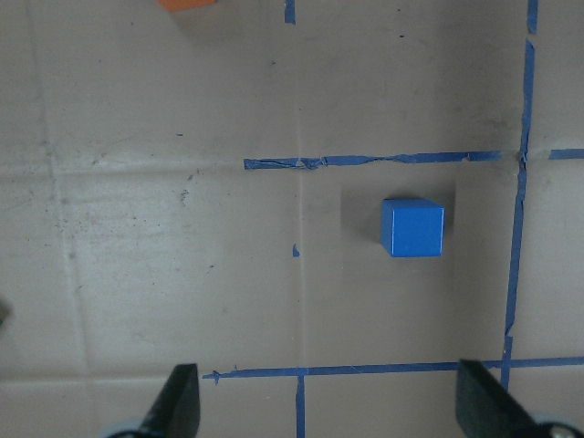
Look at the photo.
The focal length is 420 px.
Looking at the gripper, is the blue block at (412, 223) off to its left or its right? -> Right.
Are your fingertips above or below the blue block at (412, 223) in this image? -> Below.
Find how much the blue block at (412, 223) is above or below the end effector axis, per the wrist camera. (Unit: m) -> Up: 0.027 metres.
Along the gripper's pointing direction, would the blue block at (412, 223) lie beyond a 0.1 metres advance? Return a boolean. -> True
